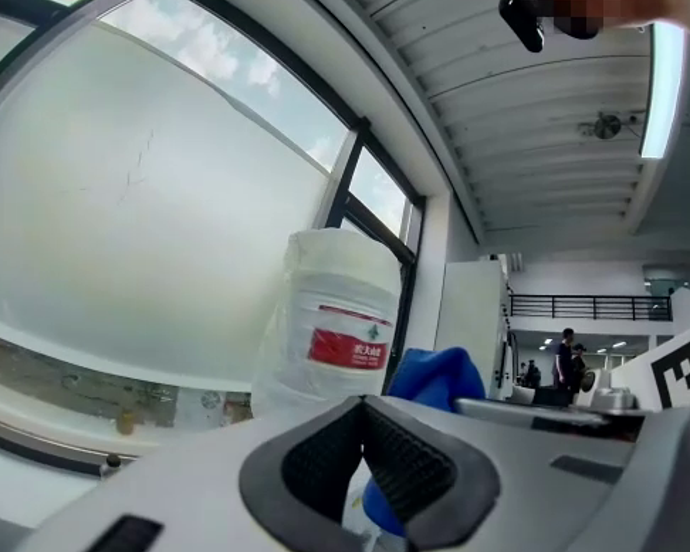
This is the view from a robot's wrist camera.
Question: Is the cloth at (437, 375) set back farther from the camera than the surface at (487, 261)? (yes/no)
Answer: No.

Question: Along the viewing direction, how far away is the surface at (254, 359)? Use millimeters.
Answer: 869 millimeters.

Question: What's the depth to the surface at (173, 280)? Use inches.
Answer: 27 inches.

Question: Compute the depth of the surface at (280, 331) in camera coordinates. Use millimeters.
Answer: 389 millimeters.

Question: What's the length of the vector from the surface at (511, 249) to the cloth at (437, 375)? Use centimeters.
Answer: 298 centimeters.

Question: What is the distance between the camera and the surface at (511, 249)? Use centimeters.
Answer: 226 centimeters.

